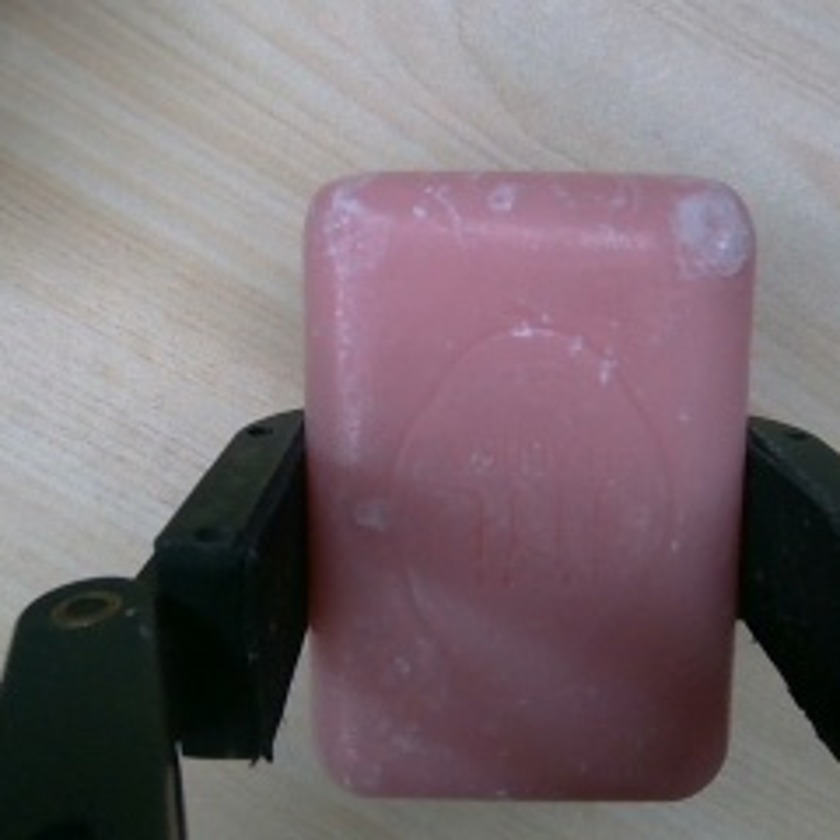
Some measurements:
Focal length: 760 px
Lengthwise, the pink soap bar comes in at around 7.0 cm.
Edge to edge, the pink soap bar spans 4.9 cm.
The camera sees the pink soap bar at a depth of 8.1 cm.
